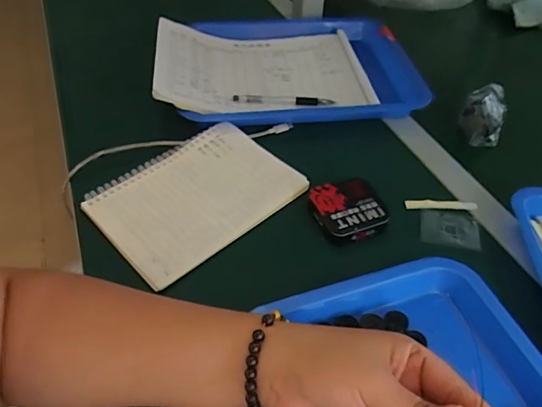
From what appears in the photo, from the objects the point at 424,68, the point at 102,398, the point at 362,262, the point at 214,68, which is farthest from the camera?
the point at 424,68

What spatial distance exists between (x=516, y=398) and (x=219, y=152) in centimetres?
37.6

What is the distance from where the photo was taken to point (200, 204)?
480mm

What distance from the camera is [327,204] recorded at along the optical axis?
46.7cm

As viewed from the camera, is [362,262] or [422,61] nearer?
[362,262]

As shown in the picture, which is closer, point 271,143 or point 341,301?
point 341,301

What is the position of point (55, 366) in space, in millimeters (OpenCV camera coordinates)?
(-150, 114, 319)

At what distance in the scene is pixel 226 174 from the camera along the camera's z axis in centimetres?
51.2

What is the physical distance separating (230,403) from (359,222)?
0.736 ft

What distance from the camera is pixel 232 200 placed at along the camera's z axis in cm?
48.3

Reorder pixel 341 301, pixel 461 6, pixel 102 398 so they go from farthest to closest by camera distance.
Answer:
pixel 461 6 → pixel 341 301 → pixel 102 398

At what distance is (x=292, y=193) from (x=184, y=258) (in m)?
0.136

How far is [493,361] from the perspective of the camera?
385 mm

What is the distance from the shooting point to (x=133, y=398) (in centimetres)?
32.0

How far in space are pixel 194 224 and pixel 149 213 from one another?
0.164ft

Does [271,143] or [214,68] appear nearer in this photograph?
[271,143]

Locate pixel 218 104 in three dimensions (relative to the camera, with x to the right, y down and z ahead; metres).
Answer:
(-0.066, -0.125, 0.577)

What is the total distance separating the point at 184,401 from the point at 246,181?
0.251 m

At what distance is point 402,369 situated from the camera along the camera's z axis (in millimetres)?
271

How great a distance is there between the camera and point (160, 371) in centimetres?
30.2

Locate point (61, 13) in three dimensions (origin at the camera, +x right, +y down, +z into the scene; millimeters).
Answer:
(-366, -331, 797)

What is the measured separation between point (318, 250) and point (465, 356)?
0.165 metres

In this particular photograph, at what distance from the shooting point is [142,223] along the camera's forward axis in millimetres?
462
